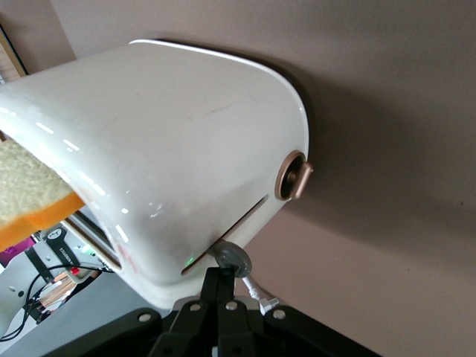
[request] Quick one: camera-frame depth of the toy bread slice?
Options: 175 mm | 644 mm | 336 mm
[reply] 175 mm
